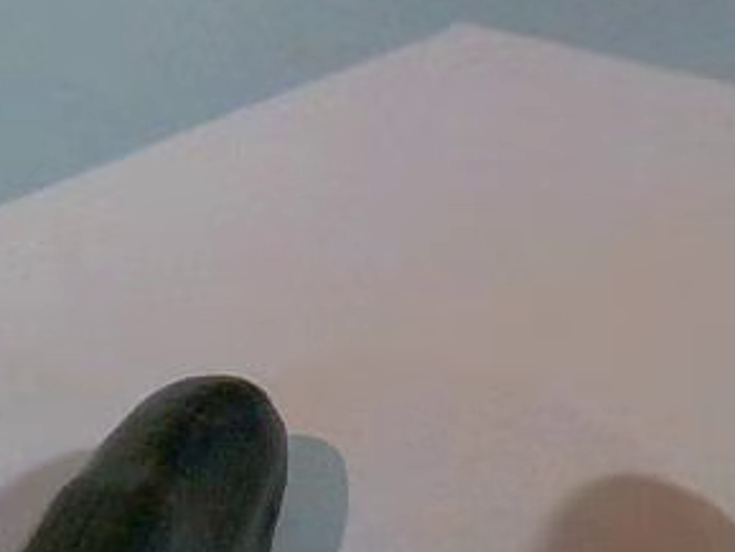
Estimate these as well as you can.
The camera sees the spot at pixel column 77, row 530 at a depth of 7.2 cm.
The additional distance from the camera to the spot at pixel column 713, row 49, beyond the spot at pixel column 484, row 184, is 3.0 cm.
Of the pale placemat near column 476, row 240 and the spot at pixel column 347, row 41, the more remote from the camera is the spot at pixel column 347, row 41.
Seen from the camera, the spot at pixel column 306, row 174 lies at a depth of 14.5 cm.
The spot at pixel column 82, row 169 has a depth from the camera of 14.5 cm.
